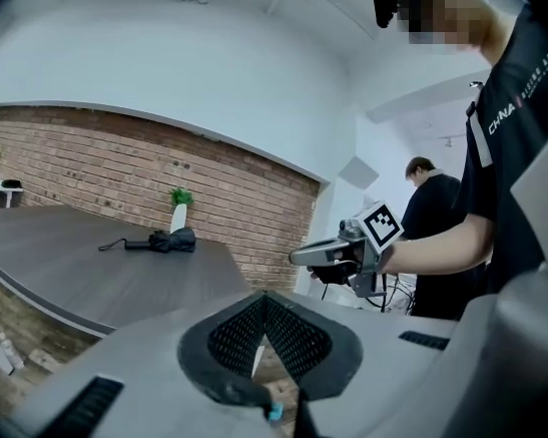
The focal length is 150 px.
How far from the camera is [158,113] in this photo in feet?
2.08

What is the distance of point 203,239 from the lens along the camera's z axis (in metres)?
0.95

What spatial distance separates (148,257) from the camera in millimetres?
443

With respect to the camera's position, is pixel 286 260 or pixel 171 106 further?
pixel 286 260

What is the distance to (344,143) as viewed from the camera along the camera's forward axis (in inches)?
45.02

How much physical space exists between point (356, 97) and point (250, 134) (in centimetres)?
122.3

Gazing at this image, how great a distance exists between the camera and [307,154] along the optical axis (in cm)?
110.5

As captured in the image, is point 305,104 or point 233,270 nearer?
point 233,270

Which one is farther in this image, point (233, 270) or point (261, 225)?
point (261, 225)

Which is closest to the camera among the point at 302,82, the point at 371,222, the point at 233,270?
the point at 371,222

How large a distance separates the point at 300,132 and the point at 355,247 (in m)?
1.09

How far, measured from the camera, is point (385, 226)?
0.705 feet

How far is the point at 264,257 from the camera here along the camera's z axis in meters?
1.17

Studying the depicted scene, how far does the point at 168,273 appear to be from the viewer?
398mm

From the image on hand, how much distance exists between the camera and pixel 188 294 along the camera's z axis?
0.34 metres

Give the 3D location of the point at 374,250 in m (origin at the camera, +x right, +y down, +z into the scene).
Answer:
(0.156, 0.048, 0.211)

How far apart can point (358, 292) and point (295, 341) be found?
21.9 centimetres

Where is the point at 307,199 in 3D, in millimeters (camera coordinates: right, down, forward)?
(290, -167, 1306)

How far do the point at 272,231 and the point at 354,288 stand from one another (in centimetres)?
95.9

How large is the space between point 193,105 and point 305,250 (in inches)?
40.37

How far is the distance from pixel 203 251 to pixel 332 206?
3.213 feet

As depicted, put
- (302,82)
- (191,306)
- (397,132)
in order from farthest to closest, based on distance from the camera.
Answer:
1. (397,132)
2. (302,82)
3. (191,306)

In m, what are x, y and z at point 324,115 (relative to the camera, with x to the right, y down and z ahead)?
(0.452, -0.911, 1.160)
